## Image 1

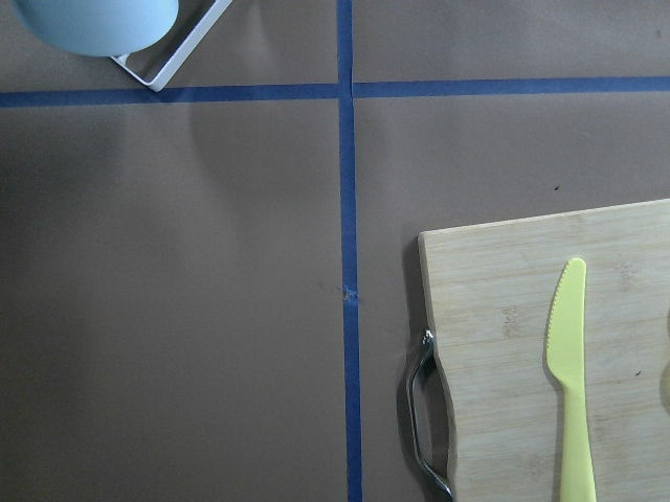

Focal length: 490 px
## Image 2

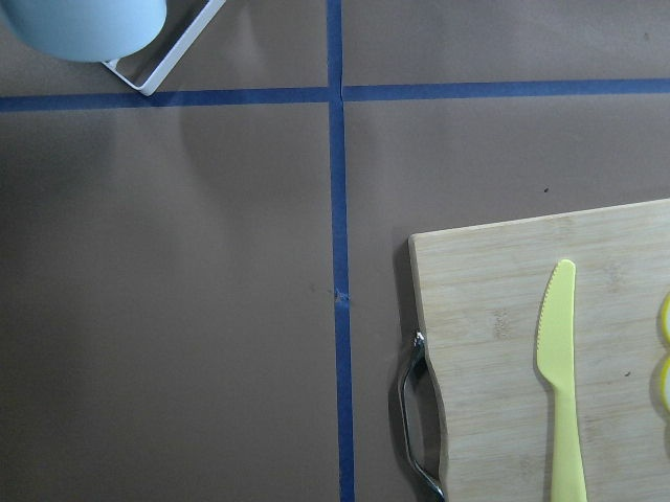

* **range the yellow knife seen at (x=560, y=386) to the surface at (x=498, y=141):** 0.16 m.
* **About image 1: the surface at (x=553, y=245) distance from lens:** 0.30 m.
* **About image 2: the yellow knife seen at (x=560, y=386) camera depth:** 0.31 m.
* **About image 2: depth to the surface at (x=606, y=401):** 0.31 m.
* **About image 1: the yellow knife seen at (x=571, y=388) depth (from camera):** 0.30 m.
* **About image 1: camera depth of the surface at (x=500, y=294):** 0.30 m.
